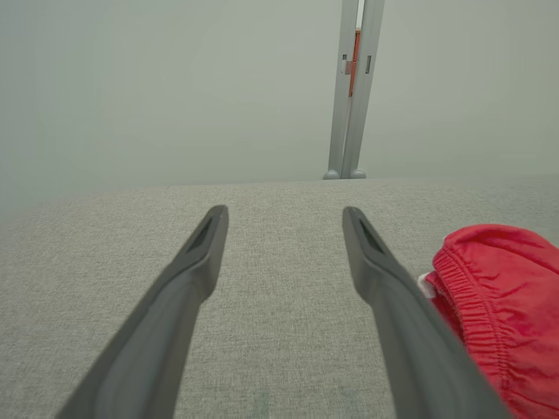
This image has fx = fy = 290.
Judging by eye, point (110, 131) is 61.2 centimetres from the camera.
The camera sees point (265, 145) at a depth of 66.0 centimetres.
The scene depth at point (297, 252) is 25.8 centimetres.
Point (156, 41) appears at a camera distance of 52.5 centimetres.
